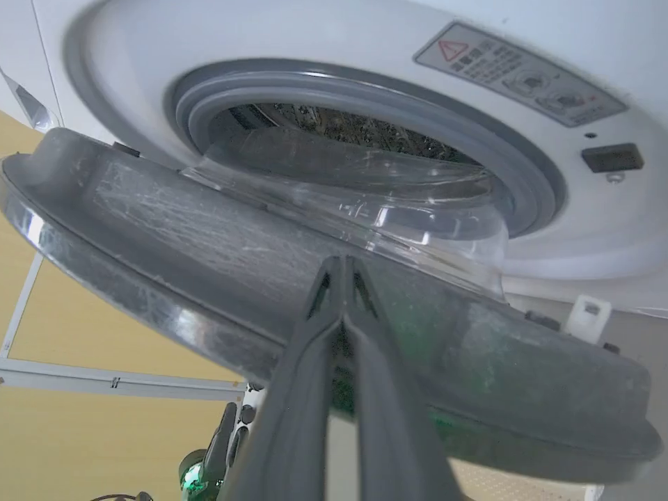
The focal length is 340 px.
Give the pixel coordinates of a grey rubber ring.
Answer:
[518, 173]

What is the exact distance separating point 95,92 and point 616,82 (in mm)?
324

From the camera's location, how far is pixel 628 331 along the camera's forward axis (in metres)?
0.502

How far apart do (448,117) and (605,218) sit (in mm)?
146

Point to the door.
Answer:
(225, 278)

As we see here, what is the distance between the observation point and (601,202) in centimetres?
20.4

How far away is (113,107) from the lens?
286mm

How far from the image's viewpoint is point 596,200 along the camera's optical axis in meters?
0.205

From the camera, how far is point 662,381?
1.498 feet

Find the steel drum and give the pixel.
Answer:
[344, 129]

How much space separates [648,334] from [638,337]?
0.51 inches

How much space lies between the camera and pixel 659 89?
9.6 cm

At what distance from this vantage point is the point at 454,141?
171mm

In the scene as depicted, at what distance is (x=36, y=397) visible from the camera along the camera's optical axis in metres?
0.813

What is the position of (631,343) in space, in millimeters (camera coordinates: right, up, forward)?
(444, -139, 496)

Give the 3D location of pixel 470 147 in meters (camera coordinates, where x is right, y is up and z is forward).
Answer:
(0.069, 0.053, 0.173)
